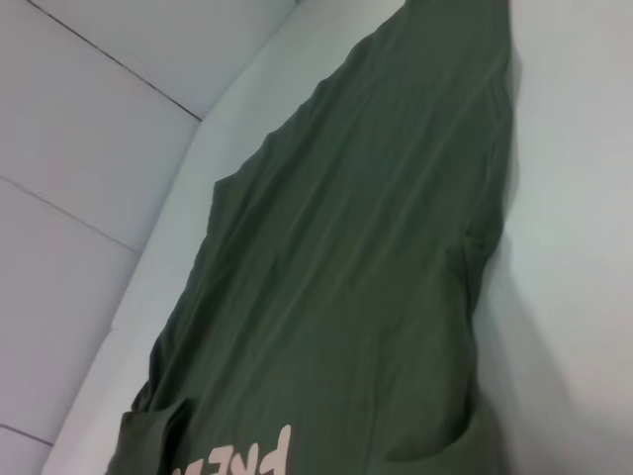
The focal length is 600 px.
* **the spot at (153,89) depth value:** 54.2 in
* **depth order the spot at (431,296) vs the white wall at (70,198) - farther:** The white wall at (70,198)
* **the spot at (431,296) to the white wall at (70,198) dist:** 39.2 in
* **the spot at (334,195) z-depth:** 21.2 in
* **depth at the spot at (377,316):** 14.8 in
